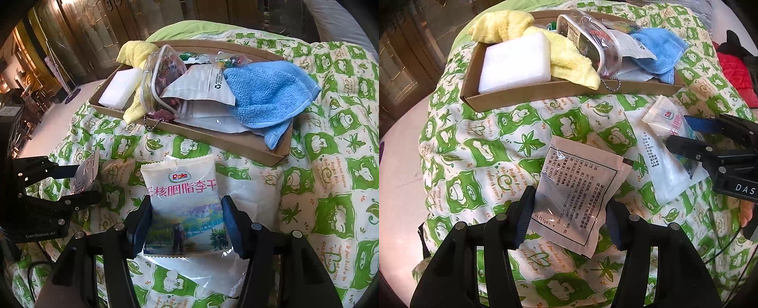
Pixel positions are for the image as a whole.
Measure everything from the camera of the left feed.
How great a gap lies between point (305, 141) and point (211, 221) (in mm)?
141

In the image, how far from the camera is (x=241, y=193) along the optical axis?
12.9 centimetres

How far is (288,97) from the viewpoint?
0.11 m

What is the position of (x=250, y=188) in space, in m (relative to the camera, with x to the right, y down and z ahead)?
(0.062, 0.027, 0.132)

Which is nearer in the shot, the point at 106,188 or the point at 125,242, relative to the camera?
the point at 125,242

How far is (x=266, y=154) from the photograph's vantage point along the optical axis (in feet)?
0.41

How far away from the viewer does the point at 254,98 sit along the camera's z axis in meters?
0.13

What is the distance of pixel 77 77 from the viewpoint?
1.50 metres

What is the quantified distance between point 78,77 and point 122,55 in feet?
7.51

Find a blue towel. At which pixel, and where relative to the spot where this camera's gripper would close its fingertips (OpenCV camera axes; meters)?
(268, 95), offset (0.083, -0.105, -0.004)

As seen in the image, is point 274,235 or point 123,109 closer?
point 274,235

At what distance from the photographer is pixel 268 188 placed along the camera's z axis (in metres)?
0.13

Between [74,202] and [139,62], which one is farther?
[139,62]

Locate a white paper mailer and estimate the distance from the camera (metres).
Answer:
[203,85], 0.131 metres

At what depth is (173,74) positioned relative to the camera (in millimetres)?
160

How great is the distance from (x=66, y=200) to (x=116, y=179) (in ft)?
0.24

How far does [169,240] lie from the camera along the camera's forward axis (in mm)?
95

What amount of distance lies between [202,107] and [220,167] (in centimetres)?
7.7

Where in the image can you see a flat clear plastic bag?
[251,197]

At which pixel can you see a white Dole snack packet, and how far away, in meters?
[182,197], 0.111 meters

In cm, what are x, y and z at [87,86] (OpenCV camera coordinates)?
(-140.6, -105.8, 151.8)
